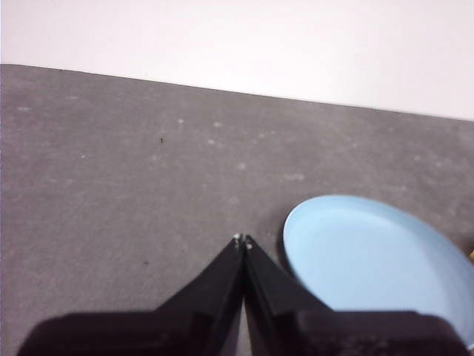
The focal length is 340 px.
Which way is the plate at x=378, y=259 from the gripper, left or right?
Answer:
right
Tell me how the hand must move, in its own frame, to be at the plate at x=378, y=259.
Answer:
14.3cm to the right, 13.4cm down, 19.0cm forward
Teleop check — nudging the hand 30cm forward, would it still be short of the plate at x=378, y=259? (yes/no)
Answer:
No
